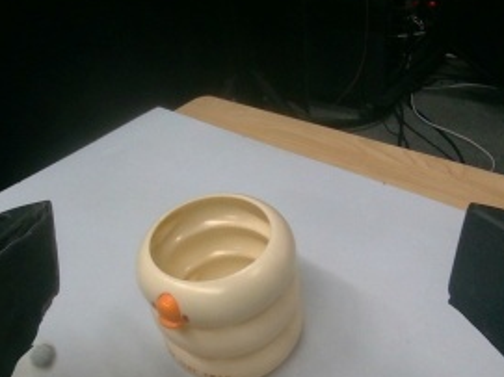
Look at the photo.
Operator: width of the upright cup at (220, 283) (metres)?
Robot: 0.088
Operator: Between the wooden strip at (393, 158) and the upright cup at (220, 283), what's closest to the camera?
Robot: upright cup
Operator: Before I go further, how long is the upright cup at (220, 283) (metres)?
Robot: 0.127
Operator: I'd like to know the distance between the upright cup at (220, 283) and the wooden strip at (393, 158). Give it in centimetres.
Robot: 34.1
